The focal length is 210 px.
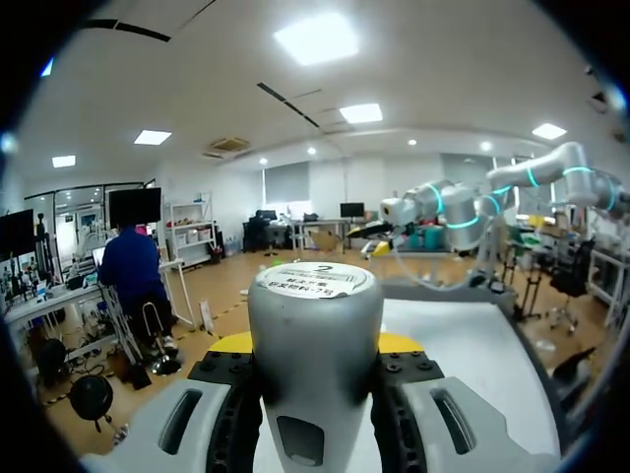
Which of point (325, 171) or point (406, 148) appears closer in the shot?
point (406, 148)

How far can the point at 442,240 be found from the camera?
1.59 metres

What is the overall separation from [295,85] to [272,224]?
3.86 meters

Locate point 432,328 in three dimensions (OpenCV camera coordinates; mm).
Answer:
(308, 232, 479)

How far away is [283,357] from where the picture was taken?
6.7 centimetres

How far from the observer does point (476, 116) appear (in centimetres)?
223.2

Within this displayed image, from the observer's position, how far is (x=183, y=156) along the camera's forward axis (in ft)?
12.00

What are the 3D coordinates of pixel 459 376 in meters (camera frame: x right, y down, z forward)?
(0.279, 0.267, 0.284)

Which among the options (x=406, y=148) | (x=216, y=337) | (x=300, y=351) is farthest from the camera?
(x=406, y=148)

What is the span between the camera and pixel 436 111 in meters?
2.46

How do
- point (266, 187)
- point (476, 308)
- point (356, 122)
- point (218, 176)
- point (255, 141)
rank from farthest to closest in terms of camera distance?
point (266, 187), point (218, 176), point (255, 141), point (356, 122), point (476, 308)

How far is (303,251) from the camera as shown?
520.8cm

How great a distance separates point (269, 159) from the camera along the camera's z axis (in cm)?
497.2

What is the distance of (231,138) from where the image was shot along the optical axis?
339.0cm

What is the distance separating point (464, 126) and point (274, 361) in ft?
14.56

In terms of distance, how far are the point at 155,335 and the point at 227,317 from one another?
1.00 meters

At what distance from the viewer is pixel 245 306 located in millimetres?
2353

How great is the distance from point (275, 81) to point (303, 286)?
2.63 metres

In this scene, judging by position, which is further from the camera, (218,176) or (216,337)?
(218,176)

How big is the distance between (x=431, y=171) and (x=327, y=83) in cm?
366.3

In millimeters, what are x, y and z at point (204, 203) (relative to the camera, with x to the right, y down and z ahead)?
(-2811, -982, 4442)

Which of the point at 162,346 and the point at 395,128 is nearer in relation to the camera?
the point at 162,346

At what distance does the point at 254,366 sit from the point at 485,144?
518.0 centimetres
